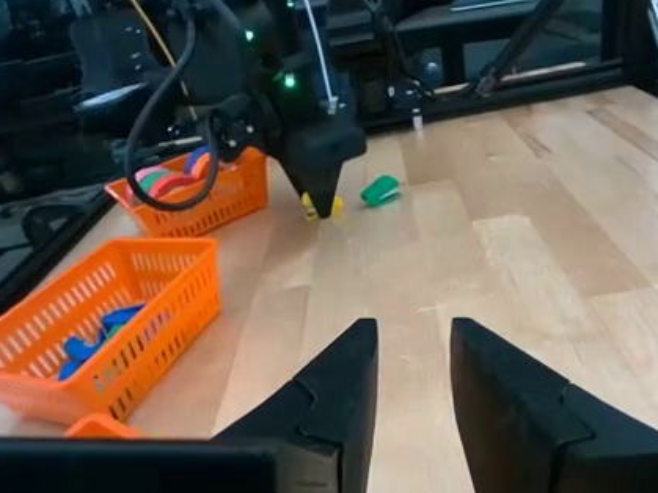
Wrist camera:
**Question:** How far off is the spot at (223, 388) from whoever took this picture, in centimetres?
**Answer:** About 33.1 centimetres from the camera.

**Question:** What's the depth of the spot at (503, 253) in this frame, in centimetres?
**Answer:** 39.0 centimetres.

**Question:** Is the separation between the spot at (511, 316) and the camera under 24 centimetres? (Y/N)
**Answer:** N.

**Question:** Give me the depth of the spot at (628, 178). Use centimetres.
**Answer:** 44.8 centimetres or so.

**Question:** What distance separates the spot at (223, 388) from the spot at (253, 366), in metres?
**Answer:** Somewhere around 0.024 metres.

